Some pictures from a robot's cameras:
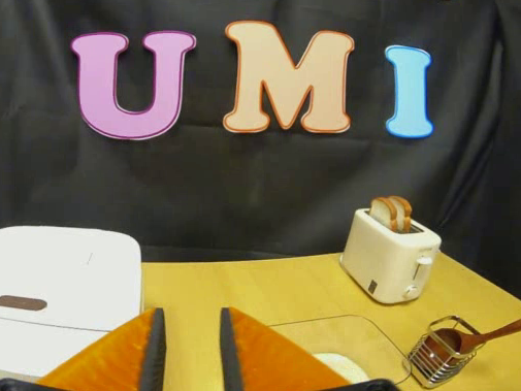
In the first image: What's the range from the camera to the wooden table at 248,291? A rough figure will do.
25 in

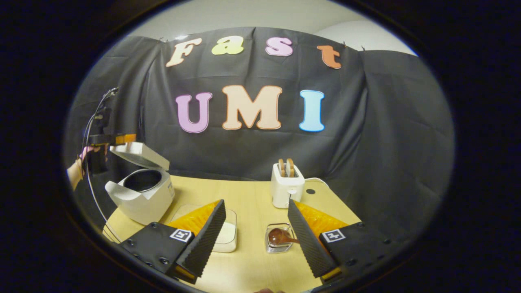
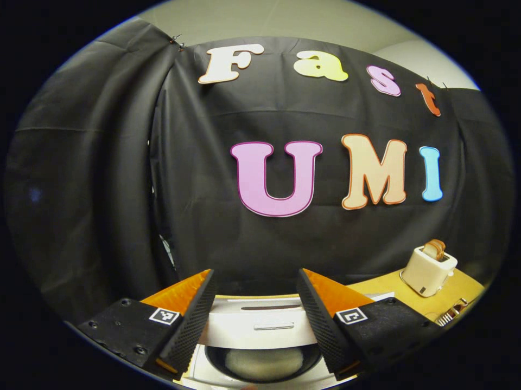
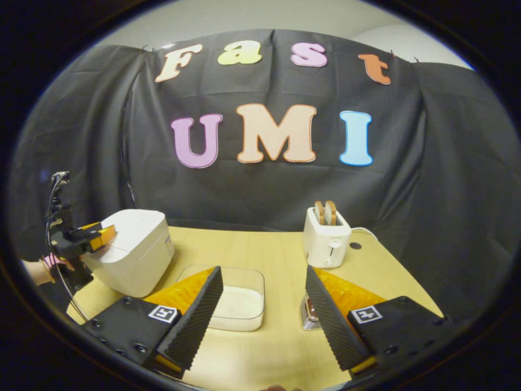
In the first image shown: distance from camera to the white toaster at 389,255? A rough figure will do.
22 in

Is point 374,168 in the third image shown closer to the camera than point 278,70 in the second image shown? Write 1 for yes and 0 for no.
1

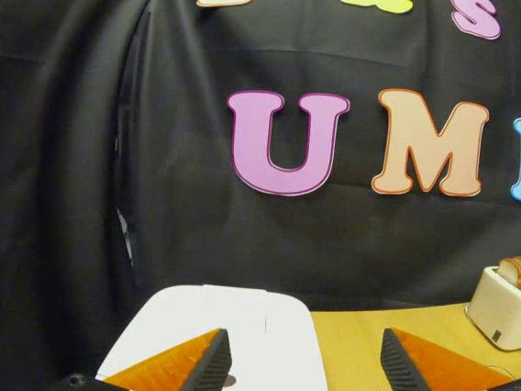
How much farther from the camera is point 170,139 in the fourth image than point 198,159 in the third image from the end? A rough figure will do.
6 in

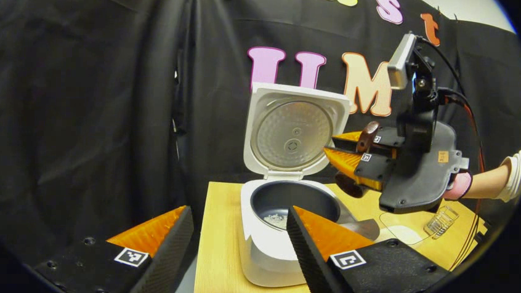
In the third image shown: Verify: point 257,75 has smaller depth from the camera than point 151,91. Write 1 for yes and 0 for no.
0

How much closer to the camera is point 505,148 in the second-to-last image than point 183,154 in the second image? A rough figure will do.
8 in

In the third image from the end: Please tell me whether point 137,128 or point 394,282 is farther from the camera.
Point 137,128

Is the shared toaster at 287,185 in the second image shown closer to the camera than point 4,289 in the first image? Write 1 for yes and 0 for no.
0

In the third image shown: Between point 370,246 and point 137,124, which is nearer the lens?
Point 137,124

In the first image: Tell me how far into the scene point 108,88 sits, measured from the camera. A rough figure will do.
27 in

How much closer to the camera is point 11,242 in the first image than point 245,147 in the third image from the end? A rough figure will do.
16 in

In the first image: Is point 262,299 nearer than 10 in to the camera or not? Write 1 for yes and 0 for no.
0

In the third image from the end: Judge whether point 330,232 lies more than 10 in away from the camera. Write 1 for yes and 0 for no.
1

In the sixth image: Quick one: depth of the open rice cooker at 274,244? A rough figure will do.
10 in

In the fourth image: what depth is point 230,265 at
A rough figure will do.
20 in

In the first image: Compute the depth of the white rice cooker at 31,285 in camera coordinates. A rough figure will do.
10 in

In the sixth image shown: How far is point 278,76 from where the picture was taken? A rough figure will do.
30 in

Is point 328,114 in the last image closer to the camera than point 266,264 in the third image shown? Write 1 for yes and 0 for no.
1

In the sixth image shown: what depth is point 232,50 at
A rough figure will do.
27 in

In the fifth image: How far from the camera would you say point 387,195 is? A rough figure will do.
27 in

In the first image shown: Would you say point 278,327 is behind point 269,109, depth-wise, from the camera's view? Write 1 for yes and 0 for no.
0

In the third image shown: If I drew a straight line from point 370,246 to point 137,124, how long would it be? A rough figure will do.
39 in

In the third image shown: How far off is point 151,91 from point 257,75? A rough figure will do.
16 in

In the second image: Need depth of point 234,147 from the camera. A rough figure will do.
31 in

